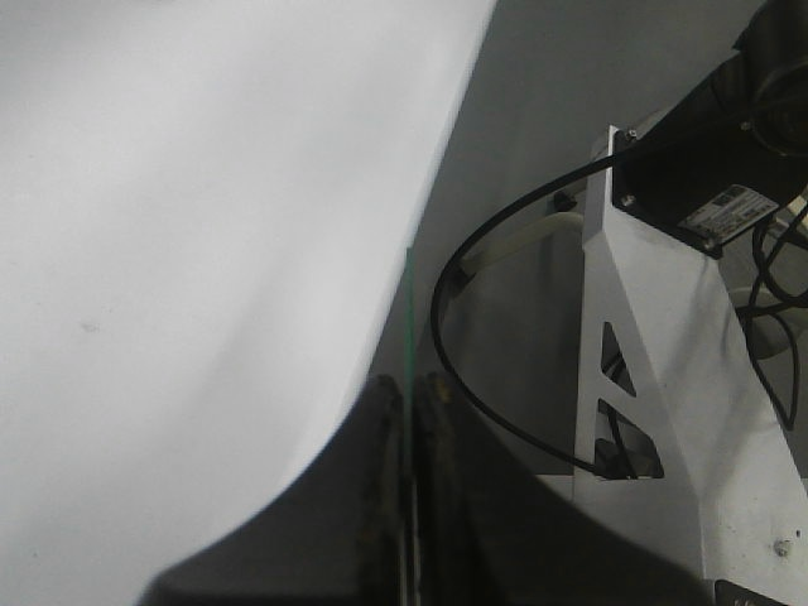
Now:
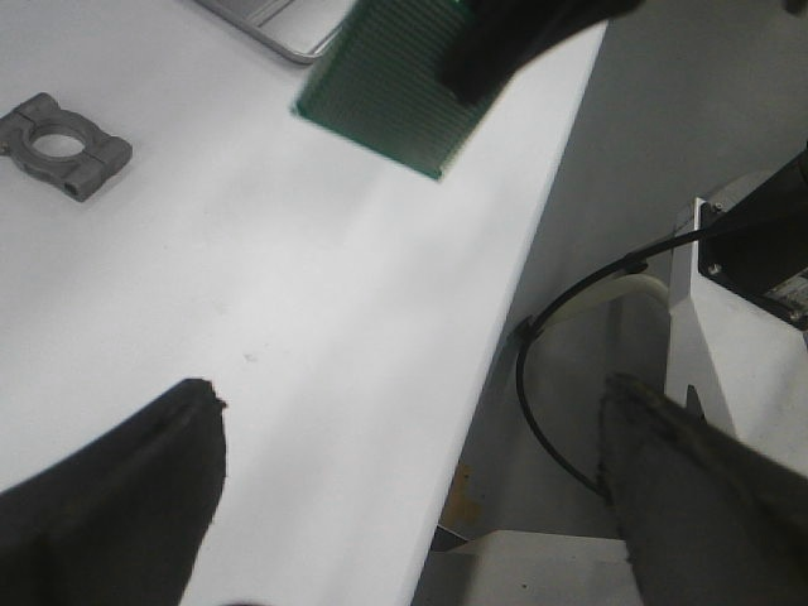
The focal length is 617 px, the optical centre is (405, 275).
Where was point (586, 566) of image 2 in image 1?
hidden
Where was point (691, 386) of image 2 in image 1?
[607, 323]
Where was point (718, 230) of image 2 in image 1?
[630, 155]
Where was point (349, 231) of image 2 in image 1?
[217, 173]
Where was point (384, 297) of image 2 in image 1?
[260, 247]
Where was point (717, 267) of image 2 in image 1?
[631, 198]
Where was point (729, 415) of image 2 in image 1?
[644, 351]
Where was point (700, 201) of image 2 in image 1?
[613, 129]
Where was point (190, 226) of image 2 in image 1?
[9, 174]
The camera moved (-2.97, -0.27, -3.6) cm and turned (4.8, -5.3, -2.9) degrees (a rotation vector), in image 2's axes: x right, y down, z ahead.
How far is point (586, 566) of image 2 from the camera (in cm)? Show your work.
Same point in image 1: hidden, so can't triangulate
Estimated depth ~ 65.2 cm
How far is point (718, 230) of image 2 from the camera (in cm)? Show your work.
Same point in image 1: (630, 155)
Lens distortion: small
Corrected for the turn = (630, 155) rotated by (-4.8, 5.3, 2.9) degrees = (699, 218)
Parallax in x = 699 - 718 = -19 px
Pixels from centre = 699 - 405 = 294 px
Depth = (focal length * move right - pixels from centre * move ahead) / parallax = (617 * (-2.97) - 294 * (-3.6)) / (-19) = (-1832.49 - (-1058.4)) / (-19) = -774.09 / (-19) = 40.7 cm
